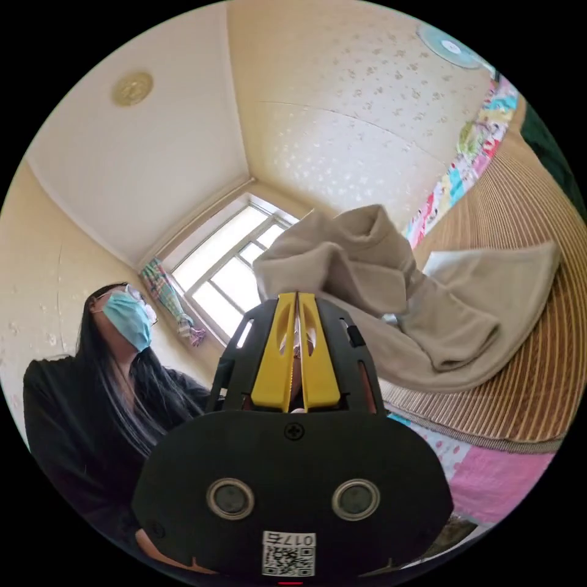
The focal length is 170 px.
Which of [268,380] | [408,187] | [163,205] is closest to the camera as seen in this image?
[268,380]

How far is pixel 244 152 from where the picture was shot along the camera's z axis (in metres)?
2.069

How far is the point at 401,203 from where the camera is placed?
1420 mm

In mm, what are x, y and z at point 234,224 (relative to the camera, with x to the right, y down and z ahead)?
(-957, -1259, 2643)

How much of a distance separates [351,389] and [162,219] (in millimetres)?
2965

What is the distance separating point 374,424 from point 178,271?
307.0cm

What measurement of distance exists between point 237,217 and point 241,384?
122.71 inches

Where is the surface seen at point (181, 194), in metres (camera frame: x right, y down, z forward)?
(-1.580, -1.502, 1.909)

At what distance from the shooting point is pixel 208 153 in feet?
5.500

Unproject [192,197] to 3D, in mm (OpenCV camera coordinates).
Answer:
(-1500, -1530, 2081)

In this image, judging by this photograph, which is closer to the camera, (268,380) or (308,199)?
(268,380)

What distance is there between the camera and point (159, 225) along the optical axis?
6.515ft

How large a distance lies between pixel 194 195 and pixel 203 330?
199.8cm

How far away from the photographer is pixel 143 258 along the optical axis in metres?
2.113

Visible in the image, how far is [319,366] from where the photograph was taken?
0.233ft

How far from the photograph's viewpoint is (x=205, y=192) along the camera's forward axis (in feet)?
7.177

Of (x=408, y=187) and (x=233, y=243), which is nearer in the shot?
(x=408, y=187)

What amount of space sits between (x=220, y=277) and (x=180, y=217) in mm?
1204

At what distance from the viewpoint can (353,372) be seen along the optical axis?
0.067m

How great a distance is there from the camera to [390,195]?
143.1 cm

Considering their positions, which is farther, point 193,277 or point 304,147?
point 193,277

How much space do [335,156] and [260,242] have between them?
1.596 m

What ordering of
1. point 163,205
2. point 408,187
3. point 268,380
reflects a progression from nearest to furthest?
point 268,380, point 408,187, point 163,205
